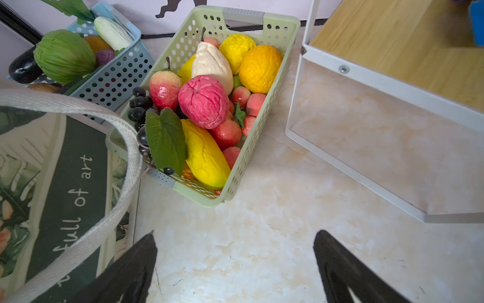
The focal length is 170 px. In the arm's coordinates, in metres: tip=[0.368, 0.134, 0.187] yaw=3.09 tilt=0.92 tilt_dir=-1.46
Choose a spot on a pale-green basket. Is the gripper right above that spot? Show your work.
Pale-green basket: at (247, 150)
Where the gripper would land: (258, 232)
Offset right in the picture ~ -0.004 m
Offset up in the picture ~ 0.096 m
Picture right, in the arm's axes = (cos(yaw), sin(yaw)) = (cos(3.09), sin(3.09)) = (-0.999, 0.052)
Picture up, in the arm's axes = (-sin(yaw), cos(yaw)) = (-0.052, -0.999)
Move = offset right * picture right + offset up * picture up = -0.004 * (-0.999, 0.052) + 0.096 * (-0.052, -0.999) = (-0.001, -0.096) m
New position = tip + move = (0.368, 0.134) + (-0.001, -0.096) = (0.367, 0.038) m
Length of the move = sqrt((-0.001)**2 + (-0.096)**2) = 0.096 m
Lined up (within 0.02 m)? 0.096 >= 0.02, so no
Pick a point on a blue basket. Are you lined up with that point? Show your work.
Blue basket: at (117, 76)
Where the gripper would land: (258, 232)
Offset right in the picture ~ -0.270 m
Offset up in the picture ~ 0.277 m
Picture right, in the arm's axes = (cos(yaw), sin(yaw)) = (cos(3.09), sin(3.09)) = (-0.999, 0.052)
Picture up, in the arm's axes = (-sin(yaw), cos(yaw)) = (-0.052, -0.999)
Move = offset right * picture right + offset up * picture up = -0.270 * (-0.999, 0.052) + 0.277 * (-0.052, -0.999) = (0.255, -0.291) m
New position = tip + move = (0.368, 0.134) + (0.255, -0.291) = (0.623, -0.157) m
Length of the move = sqrt(0.255**2 + (-0.291)**2) = 0.387 m
Lined up (within 0.02 m)? 0.387 >= 0.02, so no
